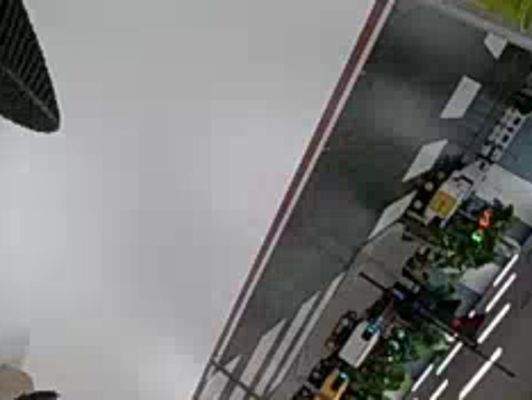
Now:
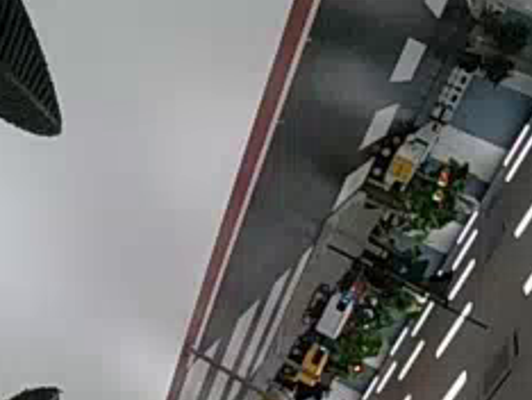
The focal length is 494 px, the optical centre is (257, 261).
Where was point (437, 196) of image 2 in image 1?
[477, 236]
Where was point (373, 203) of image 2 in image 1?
[411, 236]
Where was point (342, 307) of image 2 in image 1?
[367, 337]
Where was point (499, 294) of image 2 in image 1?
[531, 343]
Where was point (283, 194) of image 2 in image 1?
[320, 218]
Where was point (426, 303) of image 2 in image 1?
[454, 342]
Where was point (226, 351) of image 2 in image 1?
[246, 366]
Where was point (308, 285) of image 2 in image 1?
[335, 310]
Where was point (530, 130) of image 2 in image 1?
out of view
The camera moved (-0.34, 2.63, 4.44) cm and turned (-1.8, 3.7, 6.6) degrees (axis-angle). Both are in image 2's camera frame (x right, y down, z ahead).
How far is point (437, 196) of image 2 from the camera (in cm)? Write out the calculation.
Match in image 1: (477, 236)
Lens distortion: small
With the camera's turn undone = (477, 236) rotated by (1.8, -3.7, -6.6) degrees = (435, 199)
Parallax in y = 199 - 196 = 3 px, too small to triangulate
Estimated depth ≈ 799.6 cm
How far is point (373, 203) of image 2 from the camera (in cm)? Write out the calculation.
Match in image 1: (411, 236)
Lens distortion: small
With the camera's turn undone = (411, 236) rotated by (1.8, -3.7, -6.6) degrees = (372, 206)
Parallax in y = 206 - 203 = 3 px, too small to triangulate
Estimated depth ≈ 781.5 cm
